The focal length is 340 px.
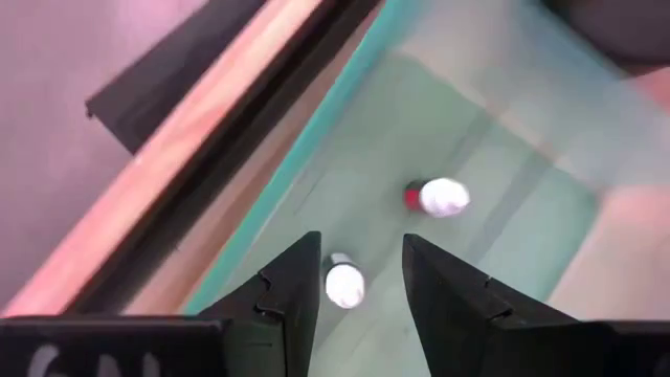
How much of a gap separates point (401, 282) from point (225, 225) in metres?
0.102

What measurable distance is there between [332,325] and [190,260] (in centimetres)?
8.5

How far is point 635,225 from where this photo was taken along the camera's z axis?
21.1 cm

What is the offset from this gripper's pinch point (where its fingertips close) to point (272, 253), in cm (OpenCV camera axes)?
(-4.5, 1.4, 7.2)

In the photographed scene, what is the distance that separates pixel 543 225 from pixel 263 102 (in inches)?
6.98

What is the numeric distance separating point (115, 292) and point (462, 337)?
0.541 feet

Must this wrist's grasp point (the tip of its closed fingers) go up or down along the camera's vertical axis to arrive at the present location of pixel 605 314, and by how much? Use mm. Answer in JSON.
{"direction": "down", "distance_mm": 58}

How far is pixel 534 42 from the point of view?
0.198 m

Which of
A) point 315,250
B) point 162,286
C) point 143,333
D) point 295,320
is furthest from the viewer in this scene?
point 162,286

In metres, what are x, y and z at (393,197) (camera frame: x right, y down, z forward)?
(0.031, 0.003, 0.191)

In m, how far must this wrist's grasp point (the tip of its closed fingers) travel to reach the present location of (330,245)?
0.079

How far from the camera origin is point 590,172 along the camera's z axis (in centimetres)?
20.6

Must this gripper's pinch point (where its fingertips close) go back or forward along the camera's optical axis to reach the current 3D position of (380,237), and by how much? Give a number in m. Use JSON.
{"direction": "forward", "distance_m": 0.081}

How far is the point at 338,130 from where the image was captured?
0.608 feet

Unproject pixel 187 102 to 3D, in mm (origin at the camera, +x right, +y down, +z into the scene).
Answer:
(-79, -47, 177)

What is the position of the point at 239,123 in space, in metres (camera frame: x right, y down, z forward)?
(-0.049, -0.034, 0.167)

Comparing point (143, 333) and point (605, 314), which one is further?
point (605, 314)

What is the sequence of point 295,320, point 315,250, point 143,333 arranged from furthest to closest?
point 315,250, point 295,320, point 143,333

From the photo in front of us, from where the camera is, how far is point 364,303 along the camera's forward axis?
19.0 cm

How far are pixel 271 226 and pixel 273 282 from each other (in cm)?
11.3

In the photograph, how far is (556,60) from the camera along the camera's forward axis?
0.201 metres

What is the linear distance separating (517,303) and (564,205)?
0.576ft

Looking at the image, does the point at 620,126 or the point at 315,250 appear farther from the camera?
the point at 620,126

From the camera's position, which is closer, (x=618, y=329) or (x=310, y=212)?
(x=618, y=329)

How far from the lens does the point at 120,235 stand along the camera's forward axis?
16.2 centimetres

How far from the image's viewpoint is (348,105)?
0.609 feet

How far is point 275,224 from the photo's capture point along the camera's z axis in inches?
7.18
